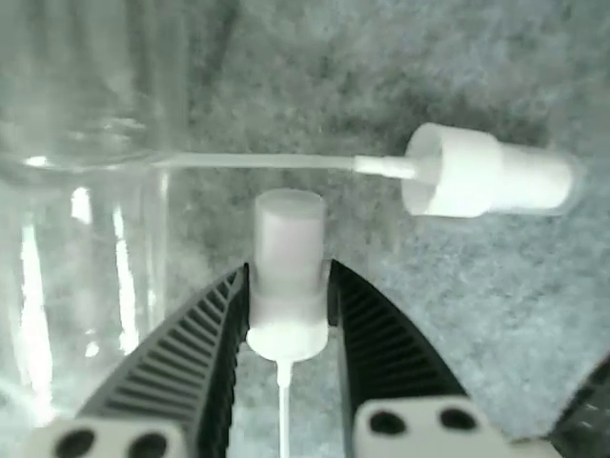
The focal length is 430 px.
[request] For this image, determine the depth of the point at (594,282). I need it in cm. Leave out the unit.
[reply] 13.9
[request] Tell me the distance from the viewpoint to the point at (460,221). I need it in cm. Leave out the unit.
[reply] 12.3
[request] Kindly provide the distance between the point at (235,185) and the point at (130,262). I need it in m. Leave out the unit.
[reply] 0.043
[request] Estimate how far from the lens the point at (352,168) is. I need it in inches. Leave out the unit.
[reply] 4.5
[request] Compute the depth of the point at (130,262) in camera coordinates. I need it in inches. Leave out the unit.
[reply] 5.2
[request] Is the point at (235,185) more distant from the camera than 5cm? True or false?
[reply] true
